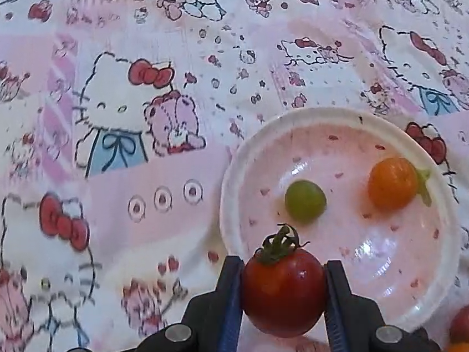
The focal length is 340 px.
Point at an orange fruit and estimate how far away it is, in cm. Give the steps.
Position in the image: (392, 183)
Opposite edges: (392, 157), (402, 208)
Apparent span = sqrt((402 - 392)**2 + (208 - 157)**2) = 52 px
True span ~ 4.3 cm
Depth = focal length * true span / apparent span = 340 * 4.3 / 52 = 28.1 cm
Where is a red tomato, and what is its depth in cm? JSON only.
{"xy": [284, 292], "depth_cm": 9.8}
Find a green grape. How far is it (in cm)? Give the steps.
Position in the image: (305, 201)
Opposite edges: (293, 181), (315, 220)
Apparent span = sqrt((315 - 293)**2 + (220 - 181)**2) = 45 px
True span ~ 3.3 cm
Depth = focal length * true span / apparent span = 340 * 3.3 / 45 = 24.9 cm
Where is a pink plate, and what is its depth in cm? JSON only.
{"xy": [439, 264], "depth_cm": 25.1}
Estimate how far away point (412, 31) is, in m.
0.382
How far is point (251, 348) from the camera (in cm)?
20.7
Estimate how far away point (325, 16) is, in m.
0.374
